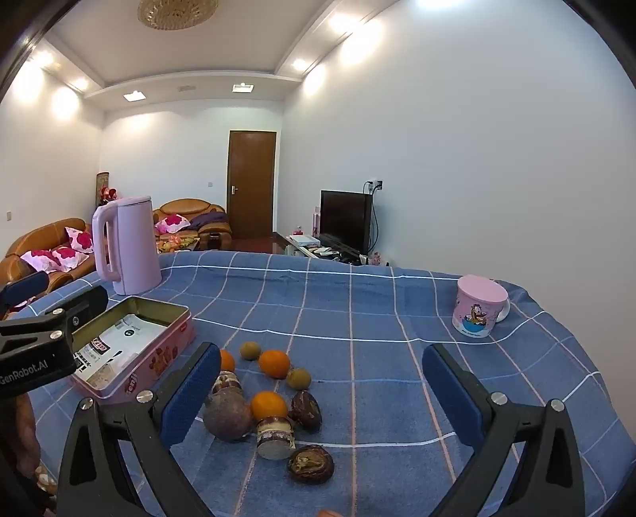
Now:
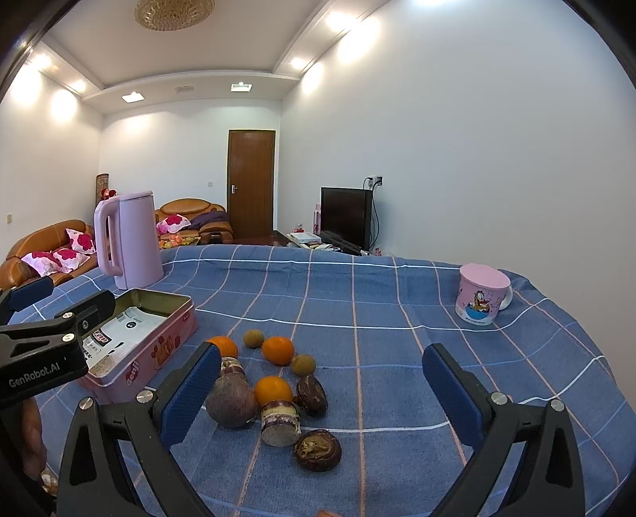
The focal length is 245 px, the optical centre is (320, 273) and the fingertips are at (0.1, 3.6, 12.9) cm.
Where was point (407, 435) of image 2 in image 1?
[398, 451]
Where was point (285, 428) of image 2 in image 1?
[280, 444]
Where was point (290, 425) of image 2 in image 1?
[284, 441]
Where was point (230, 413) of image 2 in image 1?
[226, 427]
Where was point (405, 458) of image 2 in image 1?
[395, 474]
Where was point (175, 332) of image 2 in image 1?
[172, 343]
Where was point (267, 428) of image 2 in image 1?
[263, 443]
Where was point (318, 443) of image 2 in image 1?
[311, 458]
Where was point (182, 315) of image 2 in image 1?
[179, 325]
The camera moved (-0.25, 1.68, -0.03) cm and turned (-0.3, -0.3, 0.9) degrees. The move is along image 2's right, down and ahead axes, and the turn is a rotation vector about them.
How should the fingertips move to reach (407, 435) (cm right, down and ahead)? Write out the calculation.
Match in image 1: (398, 451)
Lens distortion: too large to triangulate
Estimated depth ≈ 17.5 cm
Right of the camera ≈ 7.8 cm
Down from the camera ≈ 14.6 cm
From the fingertips = (right, down, depth) - fingertips = (7.8, 14.6, 17.5) - (0.1, 3.6, 12.9) = (7.7, 11.0, 4.6) cm
Between the fingers? no
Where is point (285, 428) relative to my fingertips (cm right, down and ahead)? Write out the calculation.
Match in image 1: (280, 444)
Lens distortion: too large to triangulate
Estimated depth ≈ 16.3 cm
Right of the camera ≈ -2.8 cm
Down from the camera ≈ 12.2 cm
From the fingertips = (right, down, depth) - fingertips = (-2.8, 12.2, 16.3) - (0.1, 3.6, 12.9) = (-2.9, 8.6, 3.4) cm
Between the fingers? no
